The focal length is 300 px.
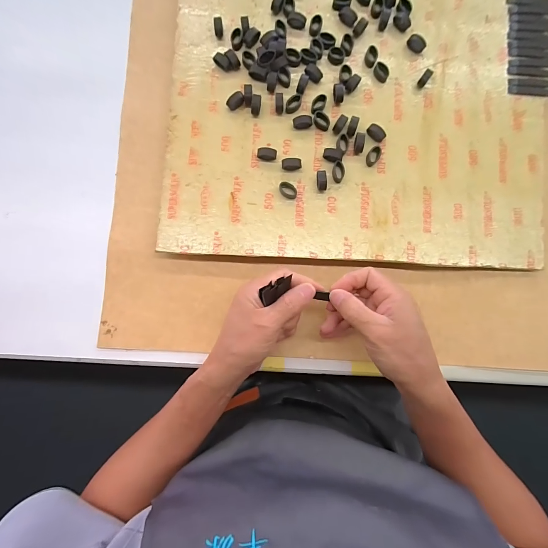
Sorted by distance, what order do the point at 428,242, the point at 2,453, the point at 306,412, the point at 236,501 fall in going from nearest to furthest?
1. the point at 236,501
2. the point at 428,242
3. the point at 306,412
4. the point at 2,453

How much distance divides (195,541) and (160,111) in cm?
42.5

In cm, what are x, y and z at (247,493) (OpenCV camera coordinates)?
(-2.1, 17.3, 23.8)

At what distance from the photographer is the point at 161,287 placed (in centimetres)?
35.7

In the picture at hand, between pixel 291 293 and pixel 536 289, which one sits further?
pixel 536 289

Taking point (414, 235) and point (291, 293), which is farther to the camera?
point (414, 235)

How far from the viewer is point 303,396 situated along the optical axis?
45.0 centimetres

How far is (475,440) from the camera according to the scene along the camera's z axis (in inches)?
10.99

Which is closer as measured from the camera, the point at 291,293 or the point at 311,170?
the point at 291,293

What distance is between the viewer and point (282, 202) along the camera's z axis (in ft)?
1.134

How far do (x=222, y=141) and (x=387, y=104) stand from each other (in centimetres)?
19.9

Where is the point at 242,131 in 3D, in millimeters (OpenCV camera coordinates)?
(-37, -166, 354)

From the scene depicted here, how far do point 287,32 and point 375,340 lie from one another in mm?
367

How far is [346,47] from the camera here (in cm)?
36.1

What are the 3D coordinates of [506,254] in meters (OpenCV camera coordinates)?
(0.269, -0.023, 0.351)

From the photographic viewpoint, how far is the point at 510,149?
14.14 inches

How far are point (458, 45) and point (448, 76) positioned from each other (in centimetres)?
4.6

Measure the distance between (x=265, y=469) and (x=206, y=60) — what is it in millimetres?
448

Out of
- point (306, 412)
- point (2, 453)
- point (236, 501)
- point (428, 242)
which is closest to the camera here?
point (236, 501)

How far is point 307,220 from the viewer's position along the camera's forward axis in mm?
344

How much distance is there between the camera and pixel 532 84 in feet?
1.187

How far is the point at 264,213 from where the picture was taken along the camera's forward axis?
34.5 cm

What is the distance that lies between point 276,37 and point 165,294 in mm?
329
